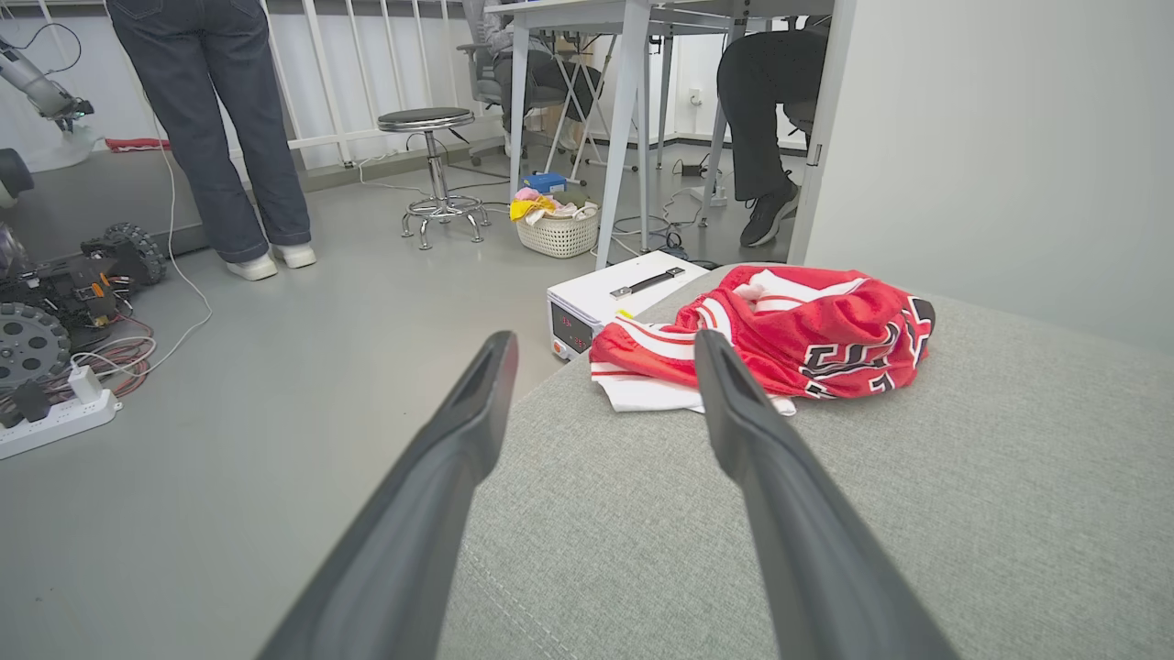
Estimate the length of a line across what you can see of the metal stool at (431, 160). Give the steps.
Physical size ≈ 41.6 cm
Opposite edges: (424, 109), (441, 223)
Size in the image = √((441 − 424)² + (223 − 109)²) = 115 px
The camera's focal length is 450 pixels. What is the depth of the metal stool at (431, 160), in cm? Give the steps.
Depth = focal length × physical size / size in the image = 450 × 41.6 / 115 = 162.8 cm
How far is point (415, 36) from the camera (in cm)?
257.5
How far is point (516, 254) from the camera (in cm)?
163.7
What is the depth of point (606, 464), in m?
0.30
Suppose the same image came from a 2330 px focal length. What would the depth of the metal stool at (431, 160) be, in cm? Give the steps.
Depth = focal length × physical size / size in the image = 2330 × 41.6 / 115 = 842.9 cm
